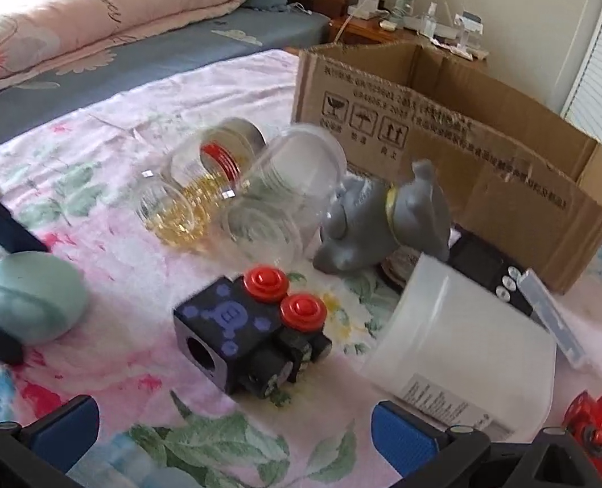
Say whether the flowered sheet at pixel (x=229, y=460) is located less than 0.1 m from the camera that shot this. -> No.
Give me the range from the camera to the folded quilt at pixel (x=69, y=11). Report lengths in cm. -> 62.0 cm.
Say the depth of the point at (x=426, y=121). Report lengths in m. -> 0.273 m.
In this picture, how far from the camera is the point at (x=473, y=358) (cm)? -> 16.2 cm.
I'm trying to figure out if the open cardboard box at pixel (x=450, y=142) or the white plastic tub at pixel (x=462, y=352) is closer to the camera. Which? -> The white plastic tub.
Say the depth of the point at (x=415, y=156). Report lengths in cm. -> 29.0 cm.
